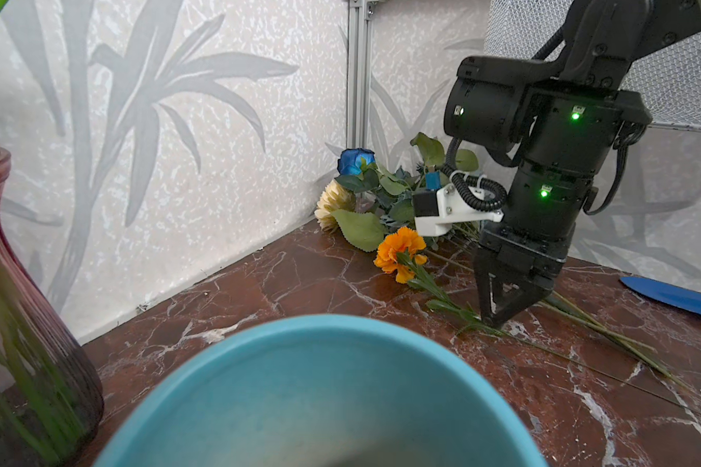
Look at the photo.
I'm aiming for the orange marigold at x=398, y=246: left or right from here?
right

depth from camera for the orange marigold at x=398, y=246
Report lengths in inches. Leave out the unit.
19

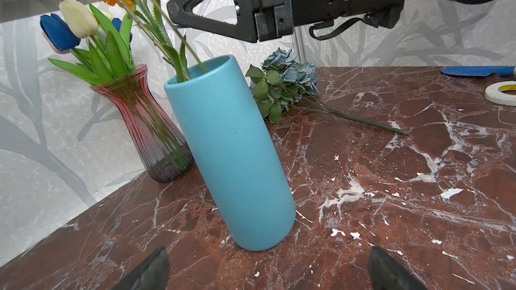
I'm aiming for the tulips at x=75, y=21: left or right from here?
left

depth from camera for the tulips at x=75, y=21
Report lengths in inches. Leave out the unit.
11

